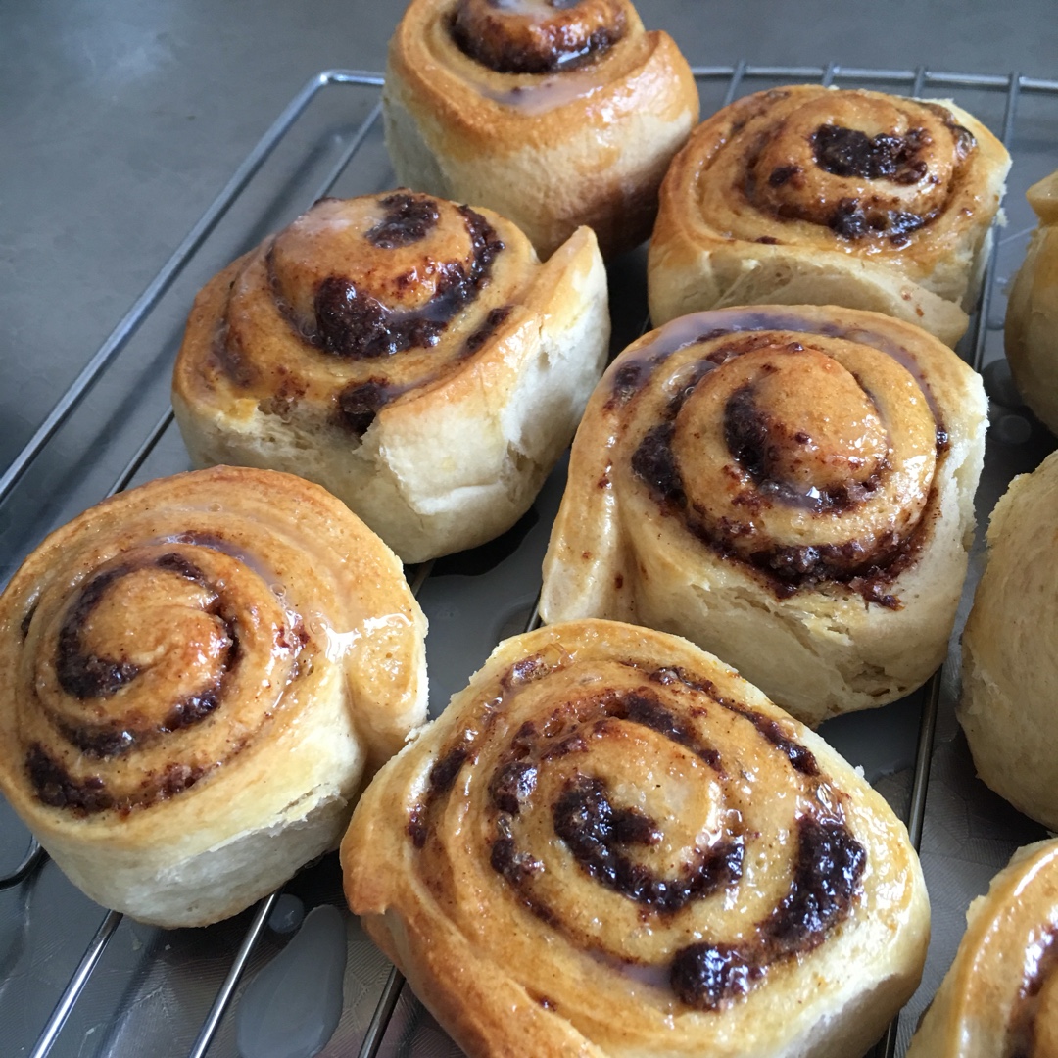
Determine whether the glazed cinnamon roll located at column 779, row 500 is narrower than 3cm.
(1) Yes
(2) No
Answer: 2
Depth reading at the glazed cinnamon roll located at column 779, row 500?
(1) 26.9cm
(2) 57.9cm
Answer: 1
